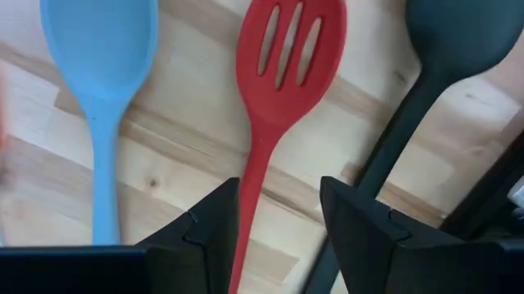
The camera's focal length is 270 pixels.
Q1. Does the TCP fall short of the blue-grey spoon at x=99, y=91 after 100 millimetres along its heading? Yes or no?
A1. No.

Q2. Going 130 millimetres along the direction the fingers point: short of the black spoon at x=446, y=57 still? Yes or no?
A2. No.

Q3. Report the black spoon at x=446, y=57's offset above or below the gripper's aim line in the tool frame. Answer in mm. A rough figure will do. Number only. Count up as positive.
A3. 50

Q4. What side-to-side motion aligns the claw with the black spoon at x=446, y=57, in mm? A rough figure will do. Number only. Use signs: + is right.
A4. 91

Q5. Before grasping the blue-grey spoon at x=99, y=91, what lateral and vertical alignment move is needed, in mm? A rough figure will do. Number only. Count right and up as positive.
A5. -99, 33

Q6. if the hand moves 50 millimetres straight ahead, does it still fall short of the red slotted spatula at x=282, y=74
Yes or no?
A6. Yes.

